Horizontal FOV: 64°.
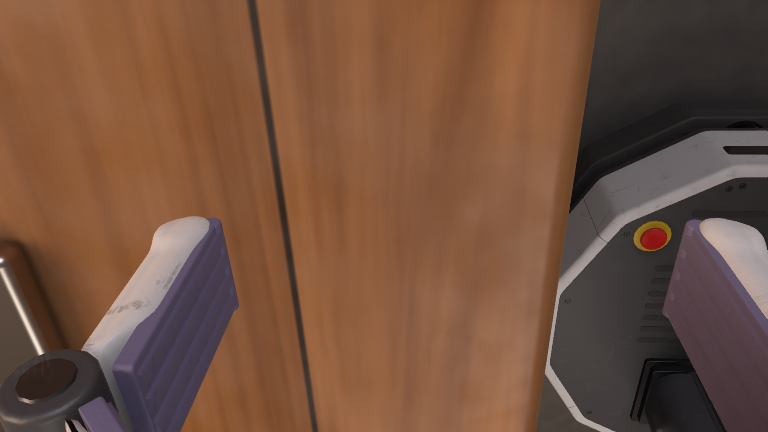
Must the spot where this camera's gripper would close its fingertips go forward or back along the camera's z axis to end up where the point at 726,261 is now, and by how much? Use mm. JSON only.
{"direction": "back", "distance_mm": 23}

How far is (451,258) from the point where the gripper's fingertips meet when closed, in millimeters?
63

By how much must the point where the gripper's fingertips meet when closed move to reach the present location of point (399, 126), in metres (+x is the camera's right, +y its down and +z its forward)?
(-0.009, -0.036, 0.039)

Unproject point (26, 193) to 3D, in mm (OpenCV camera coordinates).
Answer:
(-114, -7, 195)

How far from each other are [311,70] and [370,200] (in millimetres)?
44

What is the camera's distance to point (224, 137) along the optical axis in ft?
0.589

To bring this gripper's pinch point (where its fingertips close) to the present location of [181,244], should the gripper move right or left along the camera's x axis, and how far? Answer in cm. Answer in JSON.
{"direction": "left", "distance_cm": 5.4}

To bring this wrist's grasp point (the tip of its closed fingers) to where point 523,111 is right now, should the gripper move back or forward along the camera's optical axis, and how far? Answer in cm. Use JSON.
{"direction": "forward", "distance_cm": 3.4}

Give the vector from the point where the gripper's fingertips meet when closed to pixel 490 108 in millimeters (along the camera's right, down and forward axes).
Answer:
(16, -40, 34)

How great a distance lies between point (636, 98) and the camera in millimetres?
969

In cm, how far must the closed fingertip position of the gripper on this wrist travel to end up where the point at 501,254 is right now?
6.5

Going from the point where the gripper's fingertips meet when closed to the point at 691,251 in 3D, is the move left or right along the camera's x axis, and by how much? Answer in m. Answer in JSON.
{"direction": "right", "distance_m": 0.047}

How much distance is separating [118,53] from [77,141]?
3.3cm

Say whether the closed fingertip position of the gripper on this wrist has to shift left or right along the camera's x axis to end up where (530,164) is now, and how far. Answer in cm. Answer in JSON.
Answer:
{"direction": "right", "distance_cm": 2.9}

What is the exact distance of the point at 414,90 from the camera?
0.168 metres

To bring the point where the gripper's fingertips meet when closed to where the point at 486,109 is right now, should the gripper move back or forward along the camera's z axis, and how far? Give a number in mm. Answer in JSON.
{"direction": "forward", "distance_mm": 34}

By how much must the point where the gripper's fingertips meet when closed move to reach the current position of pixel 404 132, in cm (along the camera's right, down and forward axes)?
(-0.8, -3.4, 4.0)

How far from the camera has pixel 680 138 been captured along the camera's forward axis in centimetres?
85.1

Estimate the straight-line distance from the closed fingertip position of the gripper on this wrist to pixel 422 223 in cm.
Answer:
5.7

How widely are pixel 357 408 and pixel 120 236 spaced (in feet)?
0.359
